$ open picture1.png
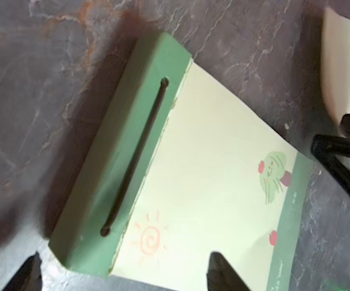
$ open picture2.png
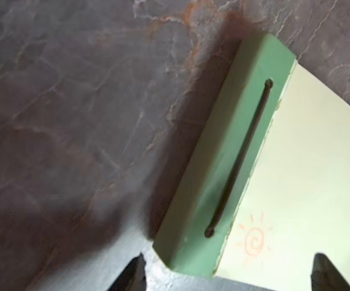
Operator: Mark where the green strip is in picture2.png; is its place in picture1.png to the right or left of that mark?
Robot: Left.
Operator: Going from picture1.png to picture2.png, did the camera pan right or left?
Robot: Left.
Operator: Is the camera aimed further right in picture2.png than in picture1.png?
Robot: No.
